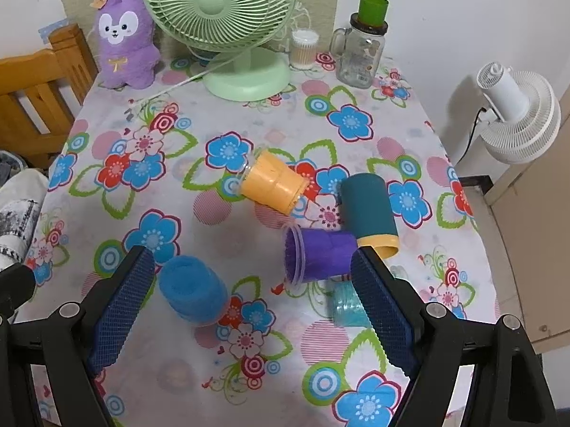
Suppose the blue fuzzy cup at (194, 291) and the plush toy traded spots. Would the blue fuzzy cup at (194, 291) then be nearer the camera than the plush toy? Answer: no
If the blue fuzzy cup at (194, 291) and the plush toy were each laid flat in a case, which would need the longer case, the blue fuzzy cup at (194, 291) or the plush toy? Answer: the plush toy
Trimming the image from the bottom edge upward, which of the plush toy or the orange cup at (268, 182) stays visible longer? Answer: the plush toy
Would making a life-size cutout of the blue fuzzy cup at (194, 291) as large as the plush toy really is require scaling it down? Answer: no
If a sheet were pulled sideways across the picture so it covered the plush toy before the purple cup at (315, 253), which side would it come from, left or right? Answer: left
Does the plush toy fail to be farther from the lens than the purple cup at (315, 253)? Answer: no
